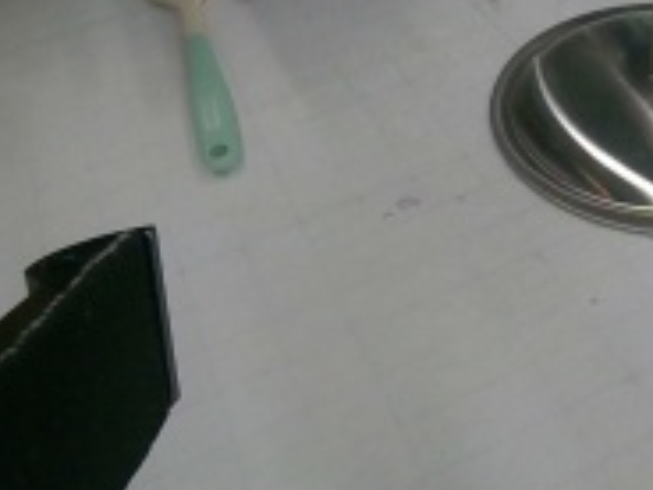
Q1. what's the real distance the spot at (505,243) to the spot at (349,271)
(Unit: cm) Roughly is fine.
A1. Roughly 6 centimeters in a straight line.

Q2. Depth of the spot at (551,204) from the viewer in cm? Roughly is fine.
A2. That's 28 centimeters.

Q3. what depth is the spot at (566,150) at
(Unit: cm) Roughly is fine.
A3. Looks like 29 centimeters.

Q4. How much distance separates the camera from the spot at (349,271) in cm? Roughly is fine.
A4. About 28 centimeters.

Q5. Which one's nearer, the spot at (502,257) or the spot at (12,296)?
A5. The closer one is the spot at (502,257).

